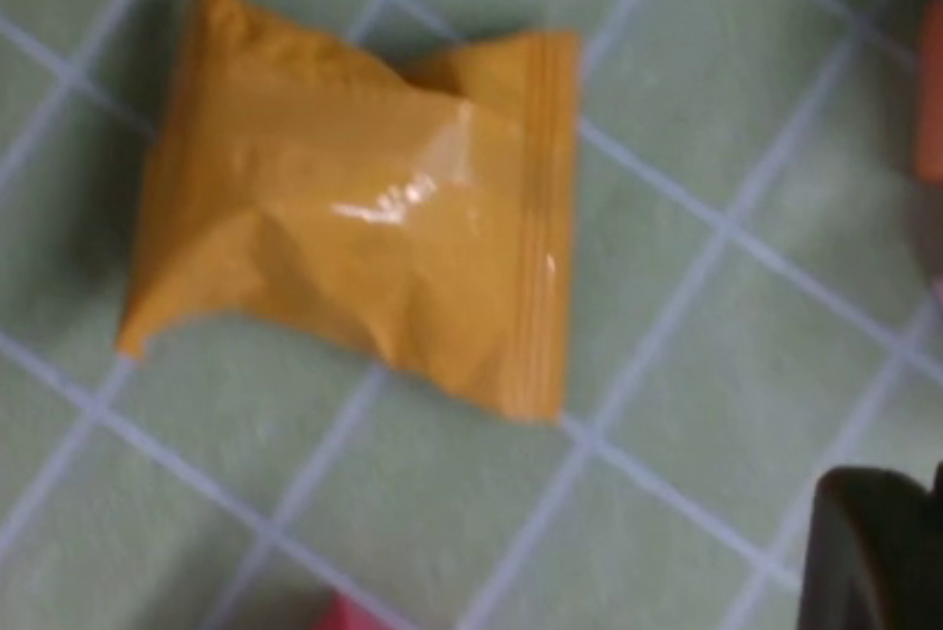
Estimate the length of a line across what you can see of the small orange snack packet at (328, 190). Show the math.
Physical size ≈ 8.0 cm
Edges: (147, 161), (572, 231)
Size in the image = √((572 − 147)² + (231 − 161)²) = 431 px
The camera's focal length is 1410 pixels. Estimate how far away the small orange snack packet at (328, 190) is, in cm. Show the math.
Depth = focal length × physical size ÷ size in the image = 1410 × 8.0 ÷ 431 = 26.2 cm
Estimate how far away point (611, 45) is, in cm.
28.8
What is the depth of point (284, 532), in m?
0.27
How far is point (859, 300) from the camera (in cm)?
28.5
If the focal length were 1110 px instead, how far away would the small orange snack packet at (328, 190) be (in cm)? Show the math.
Depth = focal length × physical size ÷ size in the image = 1110 × 8.0 ÷ 431 = 20.6 cm
